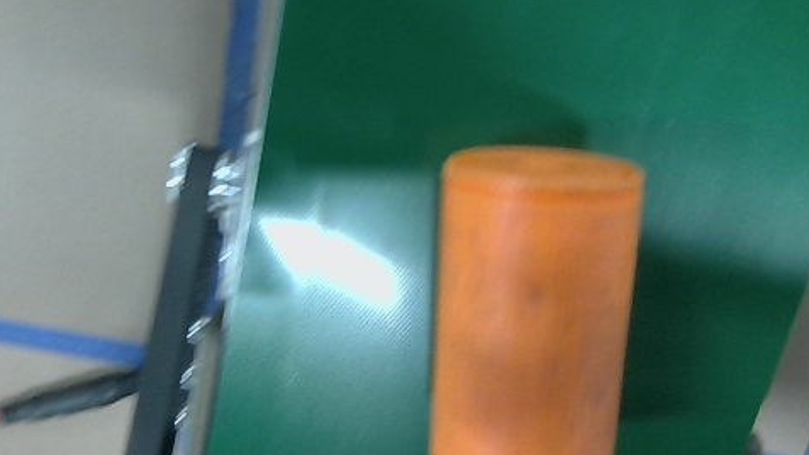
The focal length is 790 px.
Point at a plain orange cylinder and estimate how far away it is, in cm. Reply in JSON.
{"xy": [536, 323], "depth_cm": 18.1}
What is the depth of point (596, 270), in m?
0.180
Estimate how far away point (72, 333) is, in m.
0.296
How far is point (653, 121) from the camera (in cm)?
20.3
